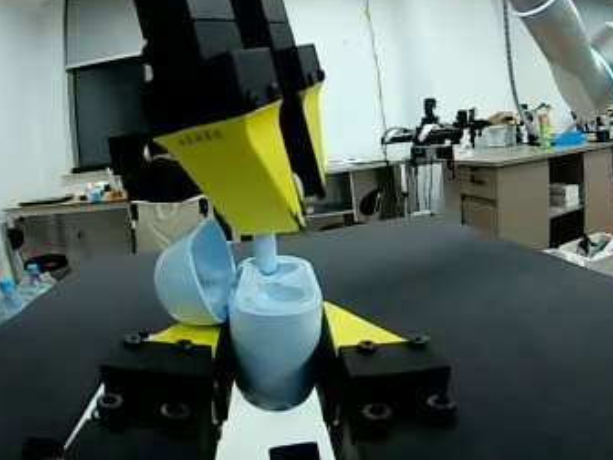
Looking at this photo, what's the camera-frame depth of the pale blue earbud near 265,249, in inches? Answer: ~4.4 in.
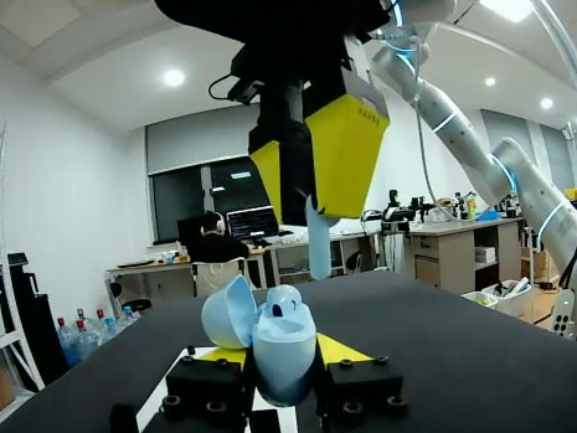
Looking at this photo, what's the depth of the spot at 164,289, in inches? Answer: ~103.1 in.
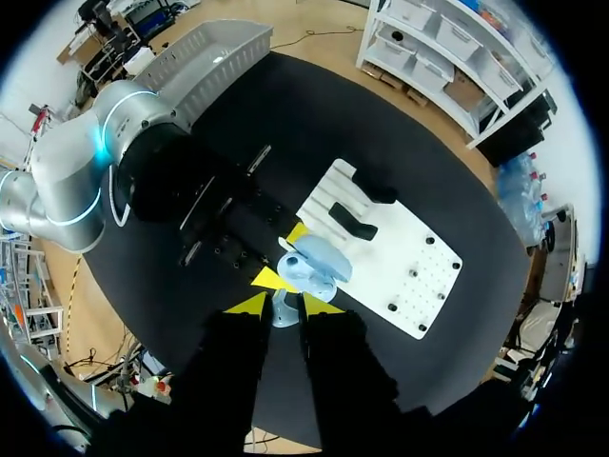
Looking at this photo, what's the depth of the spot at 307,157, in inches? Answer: ~11.8 in.
